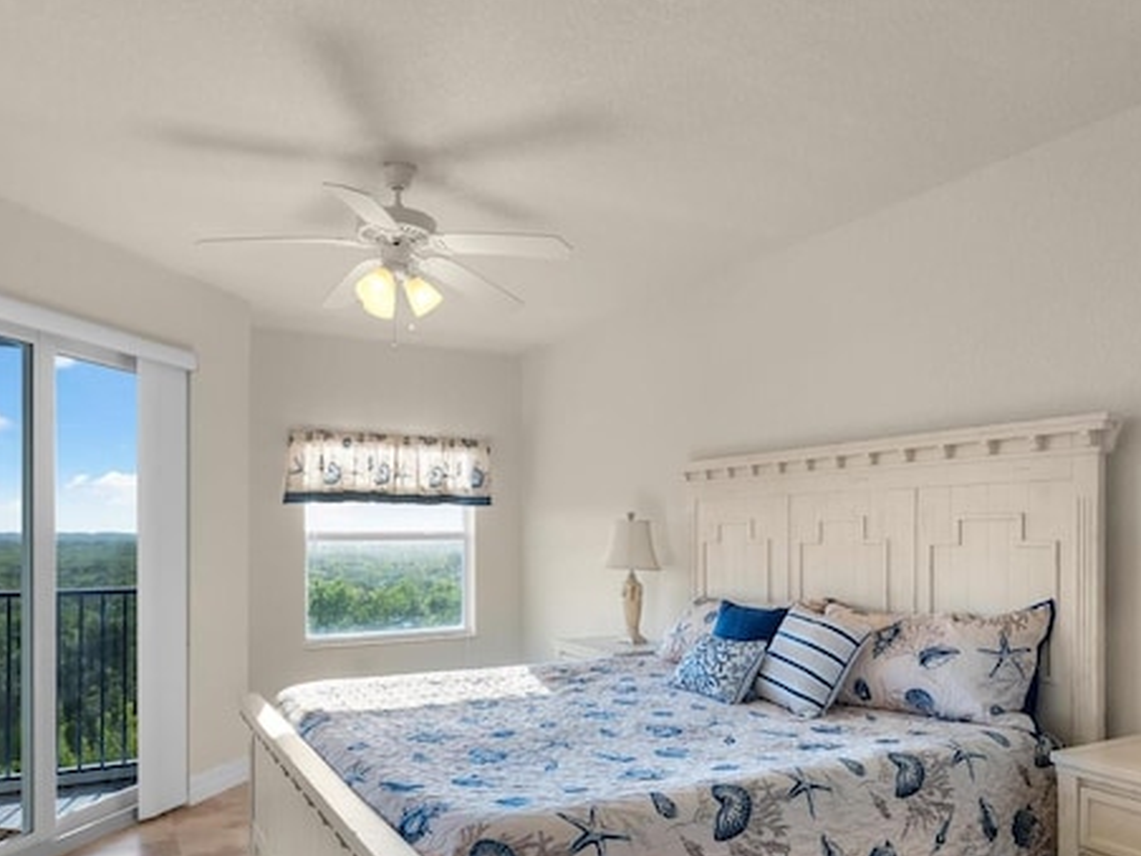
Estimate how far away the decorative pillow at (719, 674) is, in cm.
314.8
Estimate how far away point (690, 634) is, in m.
3.820
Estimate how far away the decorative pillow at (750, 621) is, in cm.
337.0
